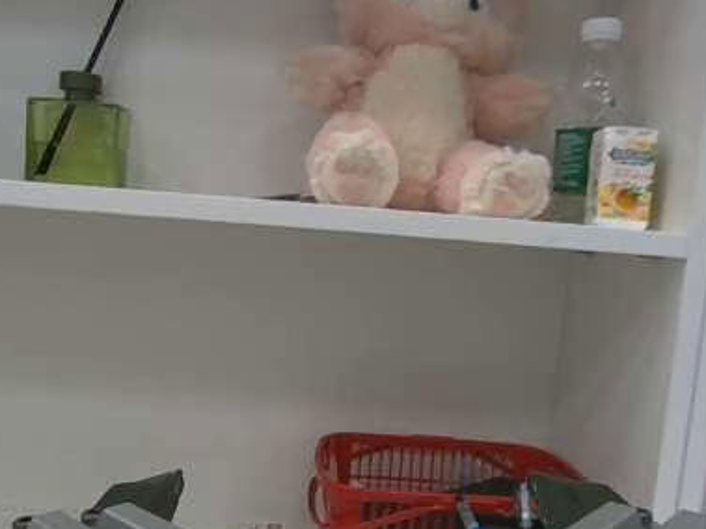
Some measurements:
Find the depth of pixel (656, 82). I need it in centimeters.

62.0 centimeters

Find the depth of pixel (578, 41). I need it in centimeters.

76.4 centimeters

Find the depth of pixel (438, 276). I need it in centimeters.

77.0 centimeters

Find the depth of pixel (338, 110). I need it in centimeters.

66.2 centimeters

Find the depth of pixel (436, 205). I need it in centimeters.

63.2 centimeters

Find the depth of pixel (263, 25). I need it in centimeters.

74.7 centimeters

